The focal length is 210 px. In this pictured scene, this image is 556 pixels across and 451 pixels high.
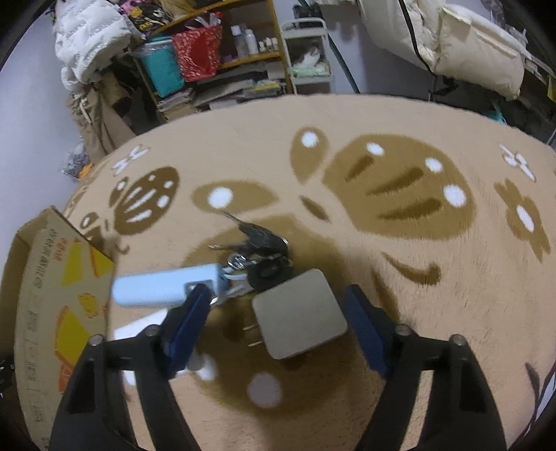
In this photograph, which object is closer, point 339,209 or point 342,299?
point 342,299

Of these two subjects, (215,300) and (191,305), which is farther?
(215,300)

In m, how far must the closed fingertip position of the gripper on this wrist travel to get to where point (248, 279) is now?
0.030

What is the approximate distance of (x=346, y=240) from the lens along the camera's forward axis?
16.4cm

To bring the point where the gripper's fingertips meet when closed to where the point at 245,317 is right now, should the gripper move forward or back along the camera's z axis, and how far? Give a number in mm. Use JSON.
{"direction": "forward", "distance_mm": 21}

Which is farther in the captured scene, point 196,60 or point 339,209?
point 196,60

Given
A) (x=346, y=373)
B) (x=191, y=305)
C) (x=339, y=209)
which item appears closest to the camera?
(x=191, y=305)

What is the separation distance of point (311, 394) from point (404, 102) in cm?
44.1

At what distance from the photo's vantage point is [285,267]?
15.5 centimetres

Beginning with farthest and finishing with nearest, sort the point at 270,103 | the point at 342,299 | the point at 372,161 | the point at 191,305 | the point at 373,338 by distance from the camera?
the point at 270,103, the point at 372,161, the point at 342,299, the point at 191,305, the point at 373,338

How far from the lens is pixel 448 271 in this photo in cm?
12.8

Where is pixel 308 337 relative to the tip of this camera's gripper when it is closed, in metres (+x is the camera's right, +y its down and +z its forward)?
(0.018, 0.027, -0.015)

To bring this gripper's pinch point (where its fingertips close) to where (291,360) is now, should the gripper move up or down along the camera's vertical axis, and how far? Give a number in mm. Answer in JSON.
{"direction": "down", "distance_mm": 53}

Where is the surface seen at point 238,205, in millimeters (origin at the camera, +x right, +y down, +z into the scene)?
(-37, -24, 208)

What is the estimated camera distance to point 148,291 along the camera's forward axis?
0.484 ft

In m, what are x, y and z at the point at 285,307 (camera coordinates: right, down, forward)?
(0.006, 0.048, 0.128)

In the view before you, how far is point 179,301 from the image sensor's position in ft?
0.481

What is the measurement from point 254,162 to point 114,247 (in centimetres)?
20.6

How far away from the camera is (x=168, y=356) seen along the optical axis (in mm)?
62

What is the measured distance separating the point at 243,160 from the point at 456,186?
0.247 metres

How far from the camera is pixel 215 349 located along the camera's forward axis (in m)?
0.140

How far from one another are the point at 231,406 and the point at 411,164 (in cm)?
28.1

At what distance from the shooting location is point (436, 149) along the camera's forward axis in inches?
7.86

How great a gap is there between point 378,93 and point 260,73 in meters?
0.742

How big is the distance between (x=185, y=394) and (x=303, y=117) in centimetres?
35.6

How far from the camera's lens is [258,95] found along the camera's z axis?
90.1 centimetres

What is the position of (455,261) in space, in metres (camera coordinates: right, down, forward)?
(0.148, 0.026, 0.130)
